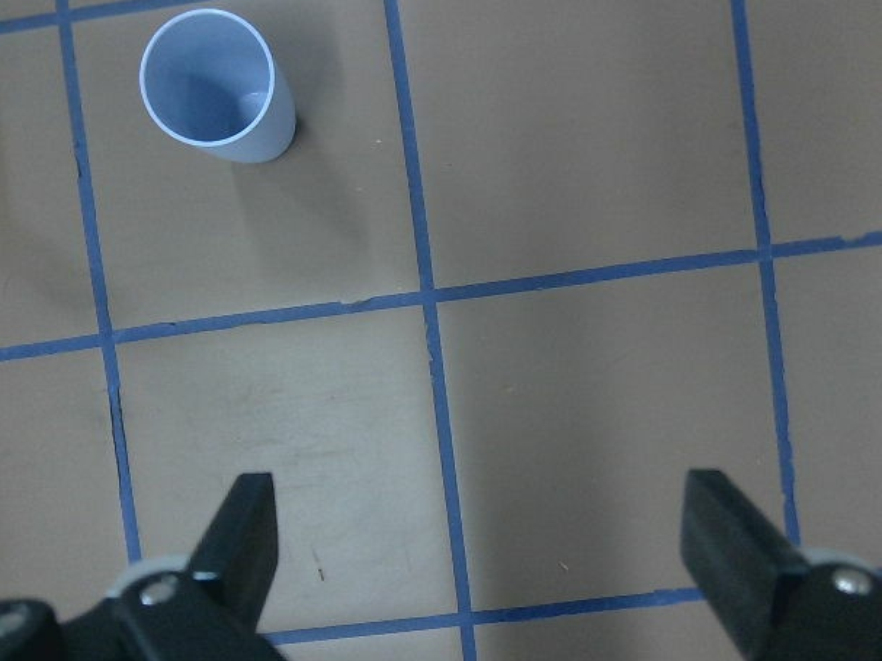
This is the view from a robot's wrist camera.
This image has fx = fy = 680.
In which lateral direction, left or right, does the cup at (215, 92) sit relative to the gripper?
left

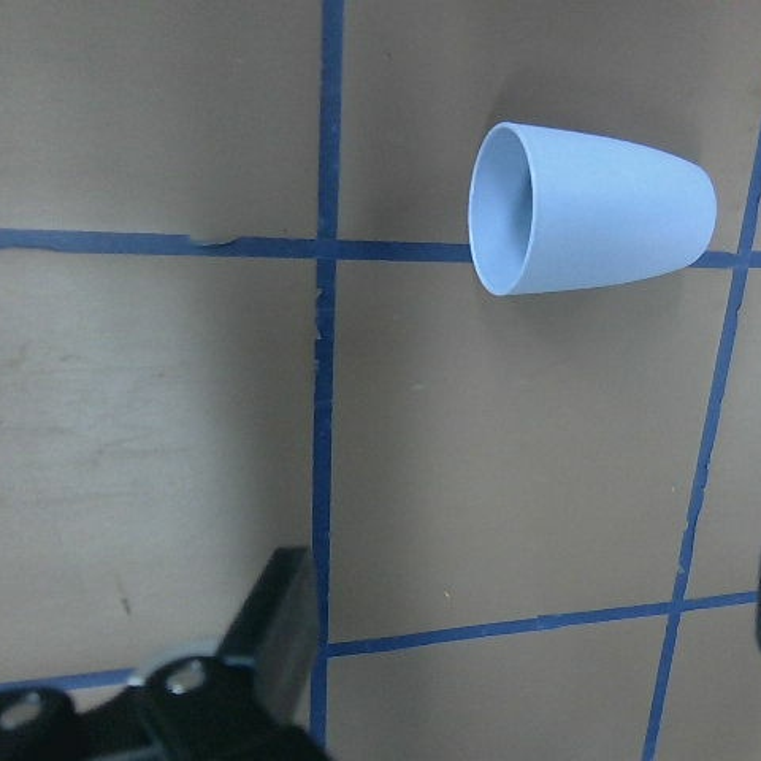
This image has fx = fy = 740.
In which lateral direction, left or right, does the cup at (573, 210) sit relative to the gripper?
right

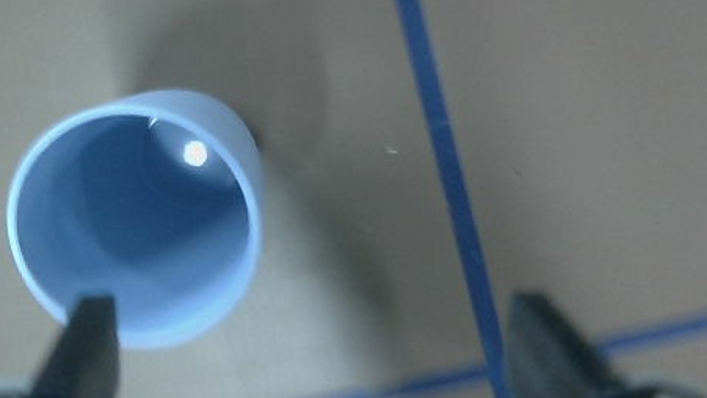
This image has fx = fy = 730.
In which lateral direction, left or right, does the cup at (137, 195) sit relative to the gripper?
left

